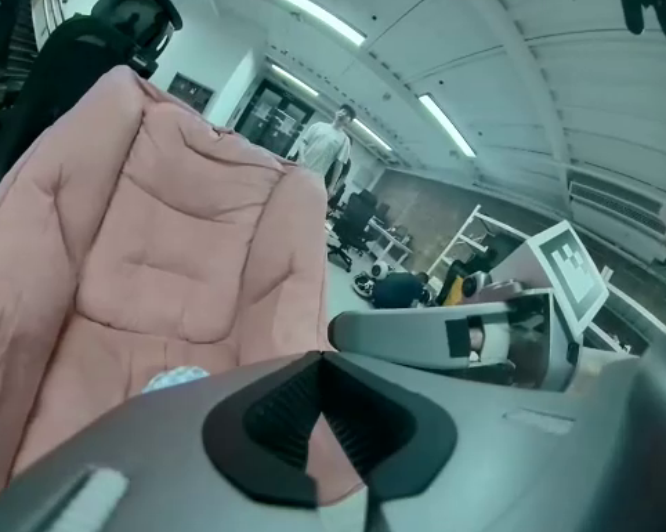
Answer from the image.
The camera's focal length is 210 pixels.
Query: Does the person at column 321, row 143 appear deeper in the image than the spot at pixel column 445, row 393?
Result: Yes
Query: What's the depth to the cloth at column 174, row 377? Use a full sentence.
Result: The picture puts the cloth at column 174, row 377 at a depth of 27.3 cm.
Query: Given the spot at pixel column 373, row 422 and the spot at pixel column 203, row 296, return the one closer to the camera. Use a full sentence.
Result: Looking at the spot at pixel column 373, row 422 and the spot at pixel column 203, row 296, what sits nearer the lens is the spot at pixel column 373, row 422.
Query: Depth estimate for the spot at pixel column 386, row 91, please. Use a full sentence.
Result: The picture puts the spot at pixel column 386, row 91 at a depth of 296.0 cm.
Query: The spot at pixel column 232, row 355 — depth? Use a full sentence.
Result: The spot at pixel column 232, row 355 is at a depth of 42.5 cm.
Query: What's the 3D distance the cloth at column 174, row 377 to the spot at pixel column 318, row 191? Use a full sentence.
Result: Taking depth into account, the cloth at column 174, row 377 and the spot at pixel column 318, row 191 are 54.2 cm apart.
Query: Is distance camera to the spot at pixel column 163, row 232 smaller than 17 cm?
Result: No
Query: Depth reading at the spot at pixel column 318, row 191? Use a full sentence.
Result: The z-distance from the camera to the spot at pixel column 318, row 191 is 56.2 cm.
